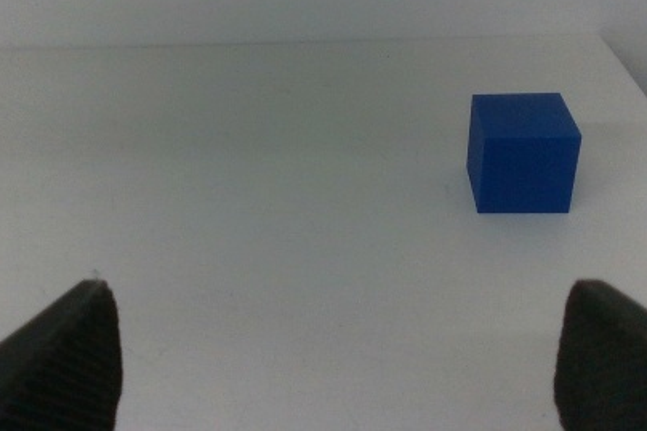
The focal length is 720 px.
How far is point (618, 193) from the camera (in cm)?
43.2
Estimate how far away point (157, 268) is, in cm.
39.2
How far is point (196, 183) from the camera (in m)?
0.459
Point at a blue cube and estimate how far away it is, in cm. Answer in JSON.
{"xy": [522, 132], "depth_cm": 39.0}
